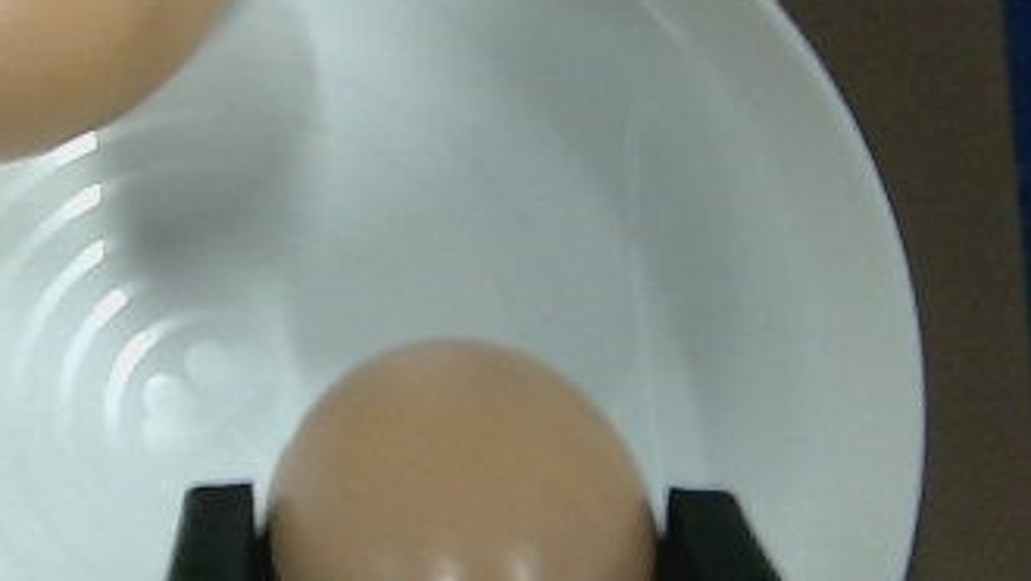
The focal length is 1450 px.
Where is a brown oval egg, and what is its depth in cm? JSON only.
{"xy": [463, 557], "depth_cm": 12.8}
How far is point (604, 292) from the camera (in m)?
0.199
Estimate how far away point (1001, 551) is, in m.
0.211
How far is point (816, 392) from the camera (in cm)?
19.5
